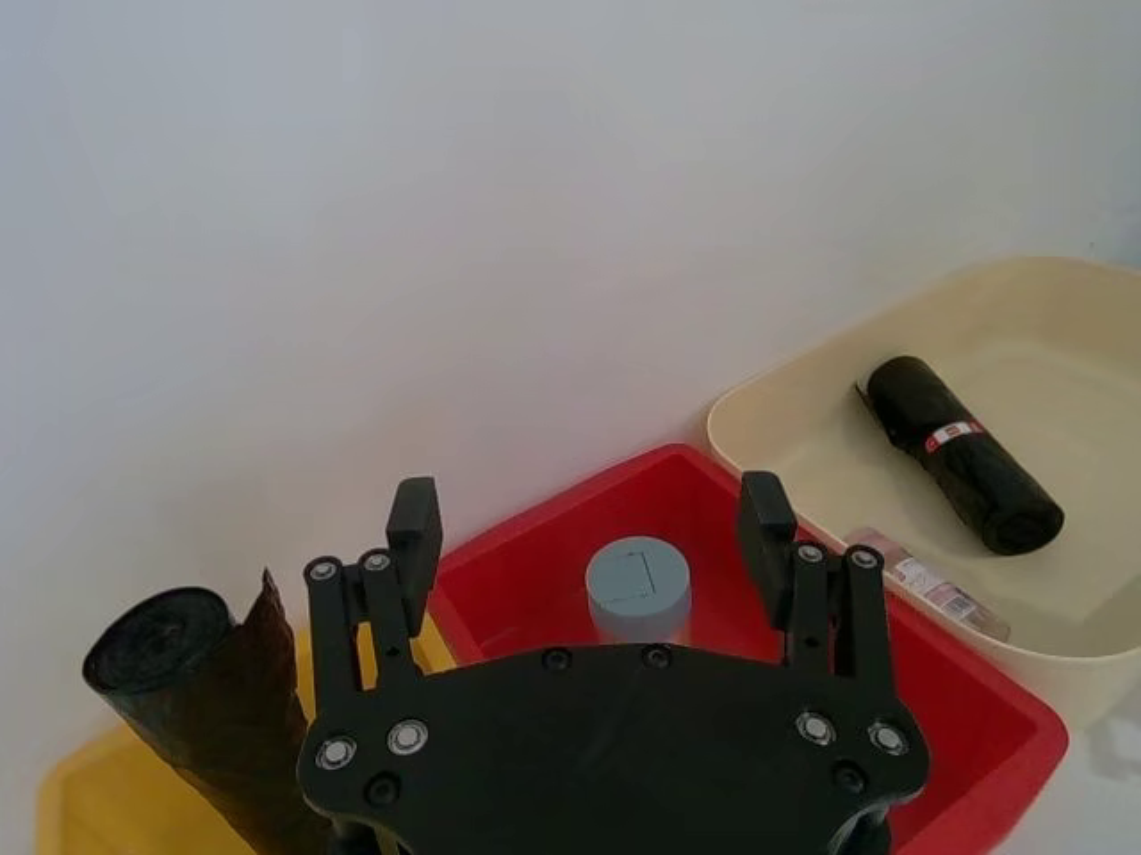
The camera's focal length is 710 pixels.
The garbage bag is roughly 45 mm across.
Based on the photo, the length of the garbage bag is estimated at 161 mm.
